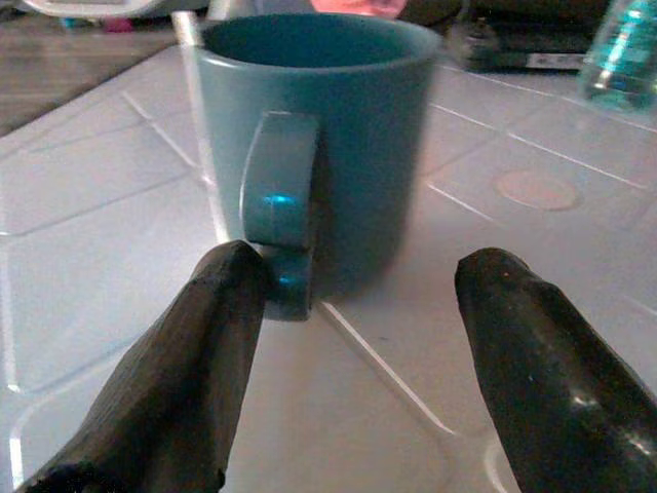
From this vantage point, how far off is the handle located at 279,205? Its depth is about 3.4 inches.
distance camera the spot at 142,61 About 18.1 inches from the camera.
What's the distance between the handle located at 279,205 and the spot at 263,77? Close to 1.3 inches.
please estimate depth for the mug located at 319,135 The depth is 4.0 inches.
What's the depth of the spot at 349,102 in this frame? Around 4.0 inches.
